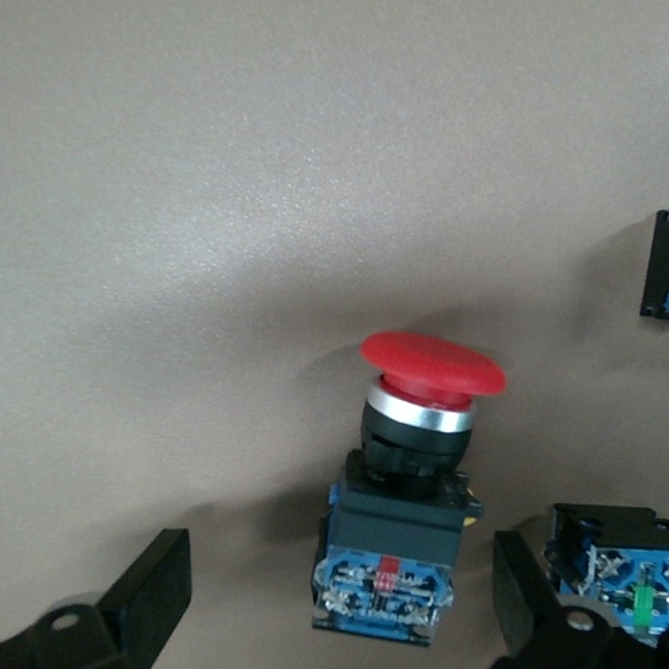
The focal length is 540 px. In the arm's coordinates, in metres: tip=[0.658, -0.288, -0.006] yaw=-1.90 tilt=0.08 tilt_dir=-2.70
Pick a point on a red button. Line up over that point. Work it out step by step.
Red button: at (407, 514)
Where the gripper would land: (342, 544)
Gap right in the image ≈ 0.018 m
Gap up in the image ≈ 0.022 m
Image right, in the arm's axes = (cos(yaw), sin(yaw)) = (cos(-1.90), sin(-1.90)) = (-0.323, -0.946)
Image up, in the arm's axes = (-sin(yaw), cos(yaw)) = (0.946, -0.323)
Move = gap right × image right + gap up × image up = 0.018 × (-0.323, -0.946) + 0.022 × (0.946, -0.323) = (0.015, -0.024) m
New position = tip + move = (0.658, -0.288) + (0.015, -0.024) = (0.673, -0.312) m
Length of the move = √(0.015² + (-0.024)²) = 0.028 m
Lined up already (within 0.02 m)? 0.028 ≥ 0.02, so no
